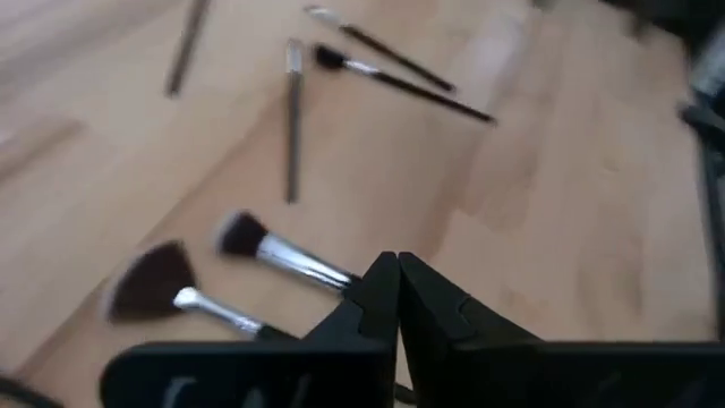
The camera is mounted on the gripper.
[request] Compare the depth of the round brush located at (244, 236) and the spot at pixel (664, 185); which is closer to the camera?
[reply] the round brush located at (244, 236)
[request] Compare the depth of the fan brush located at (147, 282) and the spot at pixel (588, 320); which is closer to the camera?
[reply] the fan brush located at (147, 282)
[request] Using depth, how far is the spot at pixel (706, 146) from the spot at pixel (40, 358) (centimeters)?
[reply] 55.1 cm
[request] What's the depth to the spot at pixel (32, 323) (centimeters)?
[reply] 15.4 cm
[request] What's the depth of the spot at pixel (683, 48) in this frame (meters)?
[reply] 0.467 m
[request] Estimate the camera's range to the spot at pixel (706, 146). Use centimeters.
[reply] 37.6 cm
